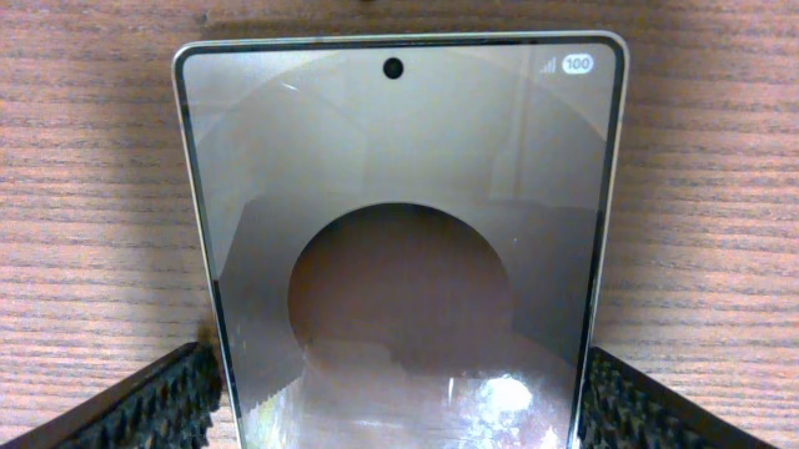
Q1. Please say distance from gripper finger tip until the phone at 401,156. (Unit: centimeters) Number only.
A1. 5.1

